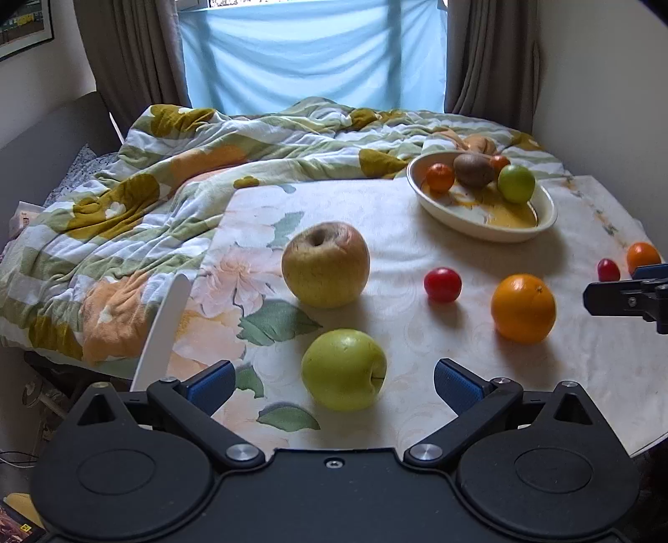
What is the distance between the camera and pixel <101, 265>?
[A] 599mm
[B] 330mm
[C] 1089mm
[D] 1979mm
A
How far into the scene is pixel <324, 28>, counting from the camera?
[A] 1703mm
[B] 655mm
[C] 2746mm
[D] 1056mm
D
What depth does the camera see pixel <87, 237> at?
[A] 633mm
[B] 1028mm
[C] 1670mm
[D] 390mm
A
